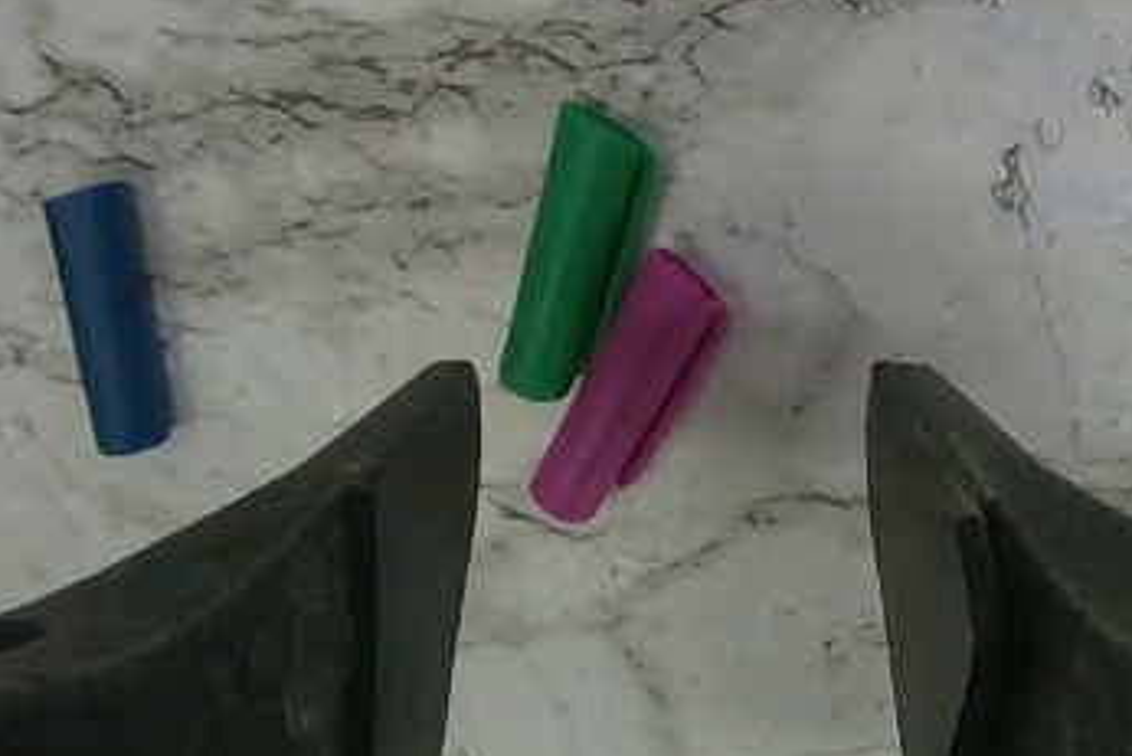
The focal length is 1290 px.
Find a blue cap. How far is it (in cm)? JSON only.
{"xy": [96, 237], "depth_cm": 18.7}
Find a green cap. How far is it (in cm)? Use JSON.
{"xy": [590, 224], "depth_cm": 17.5}
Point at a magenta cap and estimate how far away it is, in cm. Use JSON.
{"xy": [655, 351], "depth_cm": 17.8}
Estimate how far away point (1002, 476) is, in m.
0.10
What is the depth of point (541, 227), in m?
0.18
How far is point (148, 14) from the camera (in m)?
0.19
